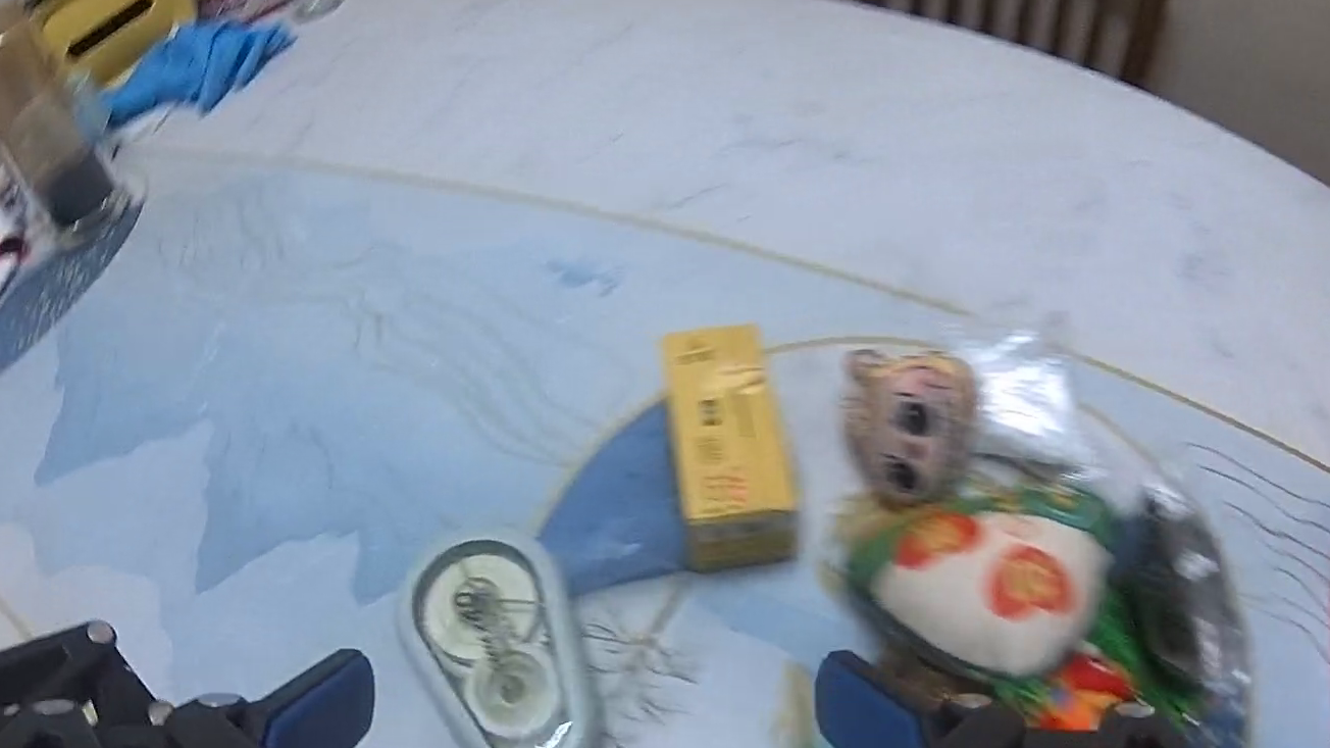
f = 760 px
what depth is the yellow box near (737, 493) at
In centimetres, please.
approximately 20.7 cm
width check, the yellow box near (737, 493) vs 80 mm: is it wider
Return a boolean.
false
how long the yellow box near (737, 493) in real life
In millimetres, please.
approximately 76 mm
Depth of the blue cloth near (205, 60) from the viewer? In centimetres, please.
approximately 48.6 cm
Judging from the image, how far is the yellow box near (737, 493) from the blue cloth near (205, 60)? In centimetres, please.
approximately 57.1 cm
